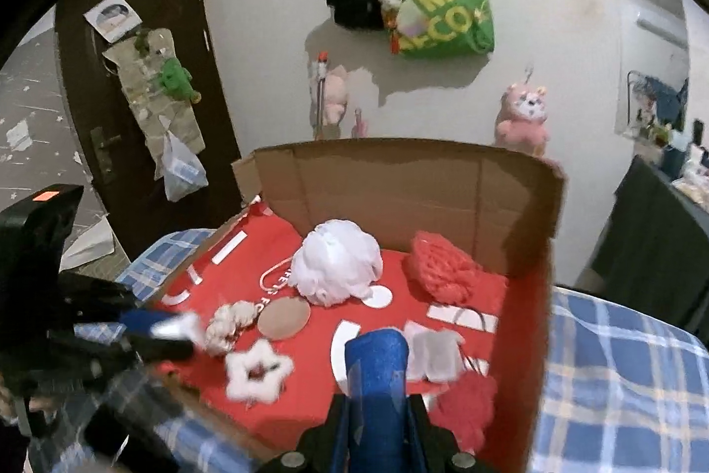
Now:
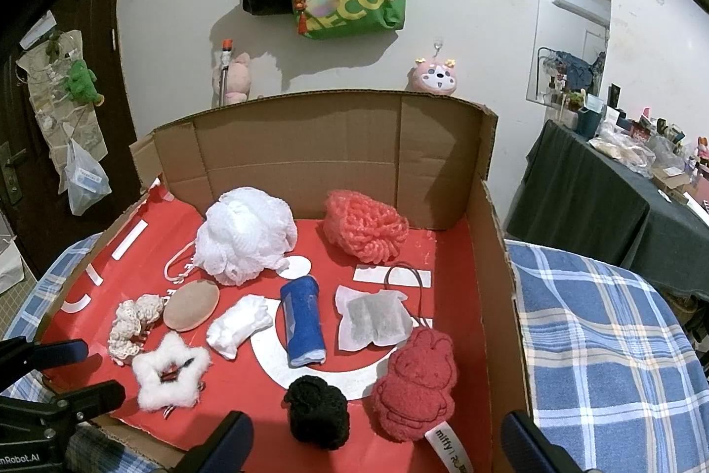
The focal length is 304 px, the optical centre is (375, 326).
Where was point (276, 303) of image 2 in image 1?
[357, 329]
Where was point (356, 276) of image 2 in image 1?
[430, 313]
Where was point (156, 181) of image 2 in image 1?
[257, 198]
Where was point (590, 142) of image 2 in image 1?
[674, 183]
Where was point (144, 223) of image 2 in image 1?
[244, 234]
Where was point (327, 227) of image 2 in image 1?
[410, 264]
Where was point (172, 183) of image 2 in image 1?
[271, 200]
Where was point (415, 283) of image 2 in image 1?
[479, 326]
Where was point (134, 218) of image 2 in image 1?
[235, 228]
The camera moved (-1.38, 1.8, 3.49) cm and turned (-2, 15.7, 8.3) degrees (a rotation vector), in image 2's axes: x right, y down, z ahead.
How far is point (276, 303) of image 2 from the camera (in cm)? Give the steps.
Match in image 1: (357, 329)
Lens distortion: small
With the camera's turn undone = (357, 329) rotated by (2, -15.7, -8.3) degrees = (270, 327)
Shift in y = 327 - 303 = 24 px
Pixels from centre = 327 - 326 = 1 px
Depth = (focal length * move down - pixels from centre * move ahead) / shift = (304 * 1.8 - 1 * 3.49) / 24 = (547.2 - 3.49) / 24 = 543.71 / 24 = 22.7 cm
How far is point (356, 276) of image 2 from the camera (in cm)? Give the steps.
Match in image 1: (430, 313)
Lens distortion: small
With the camera's turn undone = (430, 313) rotated by (2, -15.7, -8.3) degrees = (343, 301)
Shift in y = 301 - 276 = 25 px
Pixels from centre = 301 - 326 = -25 px
Depth = (focal length * move down - pixels from centre * move ahead) / shift = (304 * 1.8 - (-25) * 3.49) / 25 = (547.2 - (-87.25)) / 25 = 634.45 / 25 = 25.4 cm
